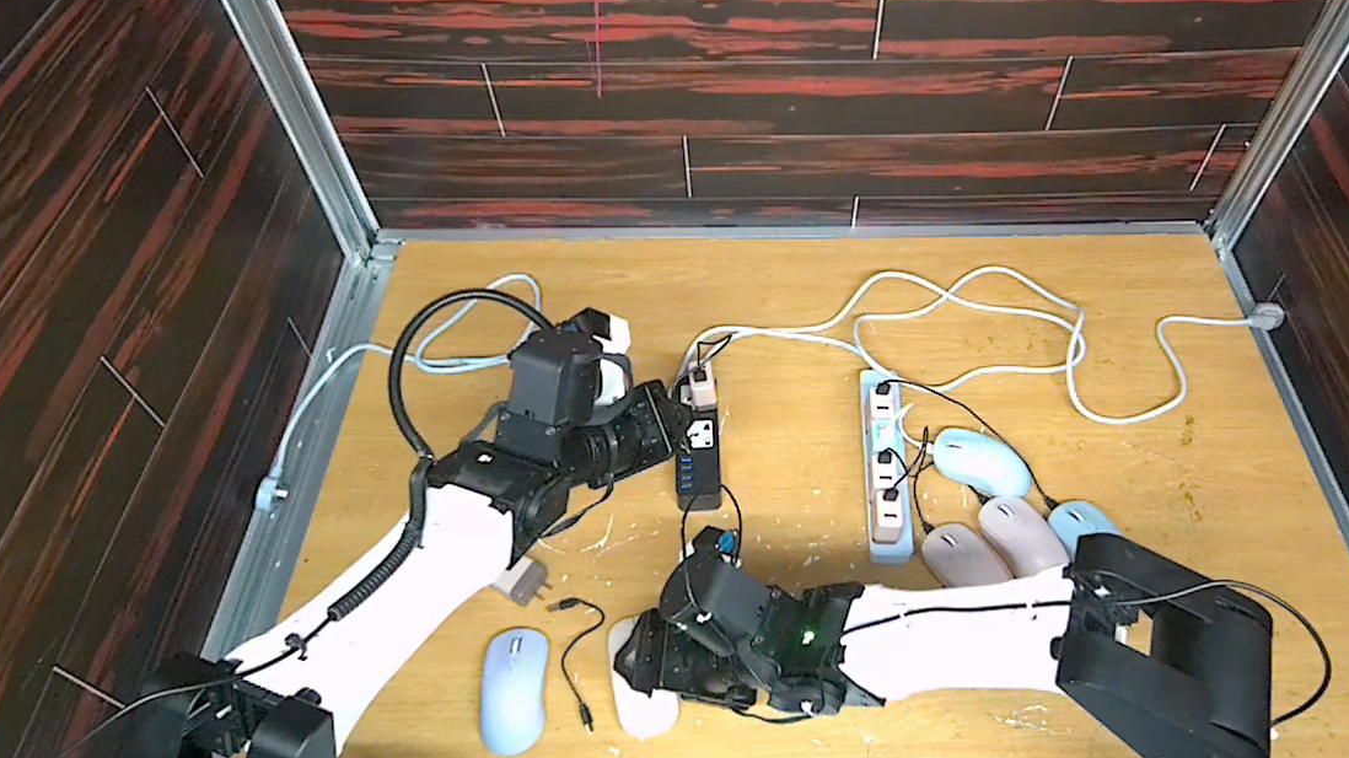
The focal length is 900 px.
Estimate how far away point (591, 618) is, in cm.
89.6
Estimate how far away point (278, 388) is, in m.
1.063
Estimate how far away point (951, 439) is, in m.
0.975
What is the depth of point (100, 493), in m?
0.766
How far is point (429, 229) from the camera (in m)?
1.244
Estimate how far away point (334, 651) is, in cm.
46.3
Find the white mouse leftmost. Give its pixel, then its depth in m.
(515, 660), 0.838 m
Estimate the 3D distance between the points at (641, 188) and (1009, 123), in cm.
47.4
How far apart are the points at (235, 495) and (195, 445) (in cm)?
9.4
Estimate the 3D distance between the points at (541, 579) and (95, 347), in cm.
44.6
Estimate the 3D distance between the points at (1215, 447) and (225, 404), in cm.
108.6
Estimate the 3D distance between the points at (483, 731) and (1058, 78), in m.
0.933
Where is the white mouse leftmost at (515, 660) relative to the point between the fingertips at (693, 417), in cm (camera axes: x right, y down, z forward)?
-16.5, 22.5, -1.1
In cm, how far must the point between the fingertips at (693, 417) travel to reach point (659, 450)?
10.8
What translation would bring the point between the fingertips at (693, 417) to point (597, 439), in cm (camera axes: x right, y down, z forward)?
-6.7, 0.3, -13.6
